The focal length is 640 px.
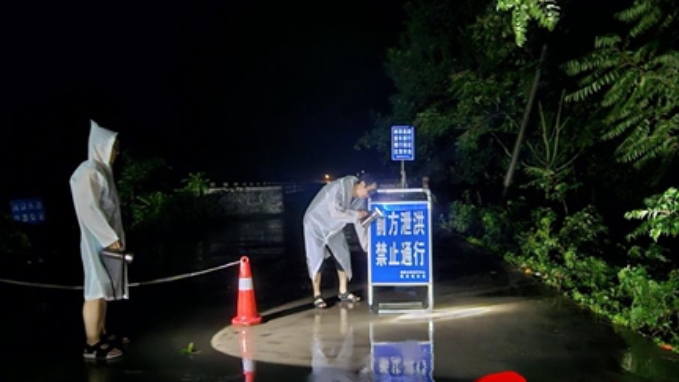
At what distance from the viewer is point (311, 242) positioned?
837 cm

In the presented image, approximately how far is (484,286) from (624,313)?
2.76m

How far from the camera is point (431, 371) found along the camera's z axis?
18.8 feet

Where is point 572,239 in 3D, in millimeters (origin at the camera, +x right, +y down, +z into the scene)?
(4159, 869, 11233)

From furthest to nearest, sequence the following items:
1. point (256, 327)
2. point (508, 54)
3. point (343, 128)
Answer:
point (343, 128) → point (508, 54) → point (256, 327)

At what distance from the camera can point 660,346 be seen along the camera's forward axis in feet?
20.3

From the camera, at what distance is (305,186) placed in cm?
3777

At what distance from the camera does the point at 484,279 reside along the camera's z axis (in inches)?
408

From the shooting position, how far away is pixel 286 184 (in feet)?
107

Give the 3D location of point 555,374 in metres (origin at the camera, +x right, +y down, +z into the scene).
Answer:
(1.90, 1.62, 5.54)

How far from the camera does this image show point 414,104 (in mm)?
20512

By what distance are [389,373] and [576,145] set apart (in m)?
10.4

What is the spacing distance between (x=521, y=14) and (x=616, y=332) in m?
3.51

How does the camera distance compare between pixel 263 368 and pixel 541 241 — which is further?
pixel 541 241

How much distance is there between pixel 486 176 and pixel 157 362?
1584 centimetres

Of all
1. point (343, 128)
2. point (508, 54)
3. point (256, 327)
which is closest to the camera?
point (256, 327)

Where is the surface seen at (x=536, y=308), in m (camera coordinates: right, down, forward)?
(2.52, 1.50, 8.04)

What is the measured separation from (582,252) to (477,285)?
2.27m

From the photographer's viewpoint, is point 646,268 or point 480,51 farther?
point 480,51

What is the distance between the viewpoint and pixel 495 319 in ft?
24.8

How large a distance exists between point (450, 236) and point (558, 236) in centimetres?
551

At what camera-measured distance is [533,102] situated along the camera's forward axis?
16.6 meters

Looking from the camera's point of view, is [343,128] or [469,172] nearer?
[469,172]
